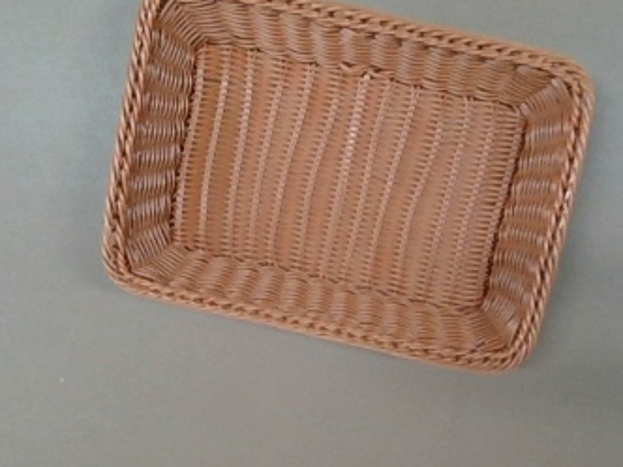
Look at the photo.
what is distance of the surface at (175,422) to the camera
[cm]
That's 63.8cm.
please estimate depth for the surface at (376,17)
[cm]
Its depth is about 54.3cm.
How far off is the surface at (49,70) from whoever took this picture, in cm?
It's about 62.2cm away.
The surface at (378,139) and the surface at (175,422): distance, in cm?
Around 30.3cm.
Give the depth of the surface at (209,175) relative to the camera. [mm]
The camera is 619mm from the surface at (209,175).
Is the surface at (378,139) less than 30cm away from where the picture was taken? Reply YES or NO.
NO
